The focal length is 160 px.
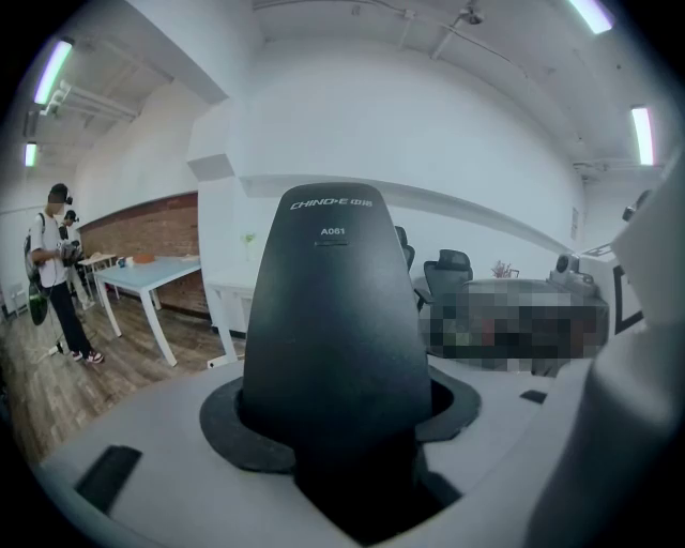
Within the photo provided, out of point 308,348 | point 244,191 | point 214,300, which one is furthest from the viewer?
point 244,191

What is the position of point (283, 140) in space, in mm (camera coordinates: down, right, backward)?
(-988, -450, -966)

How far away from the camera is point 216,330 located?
4.379 ft

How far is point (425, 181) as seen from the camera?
108.4cm

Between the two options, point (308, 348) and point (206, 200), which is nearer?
point (308, 348)

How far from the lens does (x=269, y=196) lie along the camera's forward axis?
1226 millimetres

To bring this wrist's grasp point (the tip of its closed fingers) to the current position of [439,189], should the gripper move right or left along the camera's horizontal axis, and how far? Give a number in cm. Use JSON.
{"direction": "right", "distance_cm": 76.3}

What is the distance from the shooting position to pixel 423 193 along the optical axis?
1230 millimetres

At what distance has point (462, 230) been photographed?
135.3cm

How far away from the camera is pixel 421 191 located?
45.83 inches

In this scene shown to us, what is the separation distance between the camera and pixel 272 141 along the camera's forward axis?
96.3 centimetres

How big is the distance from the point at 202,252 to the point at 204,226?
0.737ft

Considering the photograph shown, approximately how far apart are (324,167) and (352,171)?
20.4cm

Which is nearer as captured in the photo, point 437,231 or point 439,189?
point 439,189

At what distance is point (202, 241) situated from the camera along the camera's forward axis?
111.5cm

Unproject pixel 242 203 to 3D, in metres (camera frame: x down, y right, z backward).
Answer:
(-0.570, -0.832, -1.147)

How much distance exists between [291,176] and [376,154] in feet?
2.14

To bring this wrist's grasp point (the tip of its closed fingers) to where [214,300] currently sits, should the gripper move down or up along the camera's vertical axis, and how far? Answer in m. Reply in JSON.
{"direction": "down", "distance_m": 0.126}

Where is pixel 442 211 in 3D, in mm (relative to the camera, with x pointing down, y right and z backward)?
(-570, 917, -1307)

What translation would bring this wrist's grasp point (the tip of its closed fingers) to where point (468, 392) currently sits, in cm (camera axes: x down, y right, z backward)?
(-0.2, 4.5, 6.1)

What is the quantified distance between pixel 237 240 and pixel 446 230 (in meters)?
1.85

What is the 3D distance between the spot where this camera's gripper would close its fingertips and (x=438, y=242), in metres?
1.58

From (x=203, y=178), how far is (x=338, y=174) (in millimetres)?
1115

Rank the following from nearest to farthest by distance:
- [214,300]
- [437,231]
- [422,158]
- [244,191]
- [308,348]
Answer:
[308,348]
[214,300]
[422,158]
[244,191]
[437,231]

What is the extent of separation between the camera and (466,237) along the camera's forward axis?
1.37 m

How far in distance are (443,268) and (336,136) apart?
1.32m

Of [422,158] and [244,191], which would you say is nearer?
[422,158]
